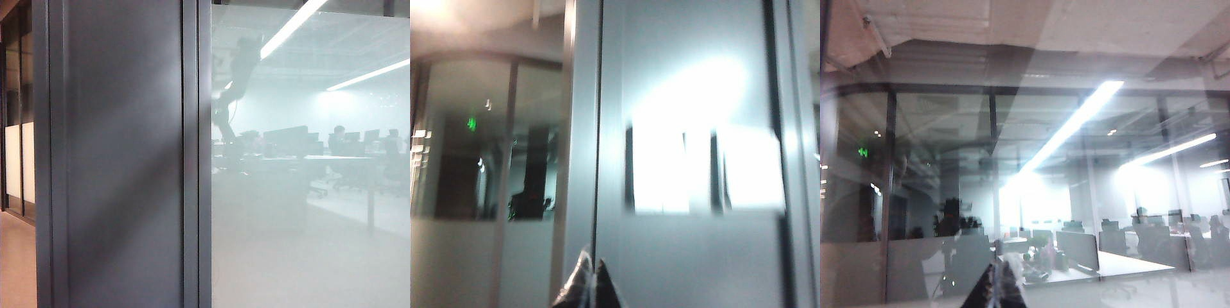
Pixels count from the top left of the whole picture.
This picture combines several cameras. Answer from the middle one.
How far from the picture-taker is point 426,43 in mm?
2150

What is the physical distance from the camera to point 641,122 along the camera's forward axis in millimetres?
315

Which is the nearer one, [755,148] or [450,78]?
[755,148]

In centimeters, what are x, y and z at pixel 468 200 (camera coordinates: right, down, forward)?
(-130.8, 39.9, 252.0)

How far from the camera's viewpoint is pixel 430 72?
2474mm

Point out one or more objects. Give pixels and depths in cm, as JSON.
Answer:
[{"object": "grey wall panel", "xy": [692, 257], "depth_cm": 32.0}]

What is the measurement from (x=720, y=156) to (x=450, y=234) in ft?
8.860

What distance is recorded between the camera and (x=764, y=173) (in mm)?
341

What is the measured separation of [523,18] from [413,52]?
0.904 m

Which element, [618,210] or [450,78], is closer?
[618,210]

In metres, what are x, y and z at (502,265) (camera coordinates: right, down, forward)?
(-1.024, 0.965, 2.540)

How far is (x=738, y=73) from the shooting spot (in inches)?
14.56

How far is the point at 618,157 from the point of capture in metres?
0.284

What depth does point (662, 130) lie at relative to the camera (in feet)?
1.052

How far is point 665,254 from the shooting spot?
31.0 cm

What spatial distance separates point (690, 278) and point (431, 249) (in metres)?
2.715

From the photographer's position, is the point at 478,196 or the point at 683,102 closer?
the point at 683,102

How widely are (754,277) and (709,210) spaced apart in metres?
0.100
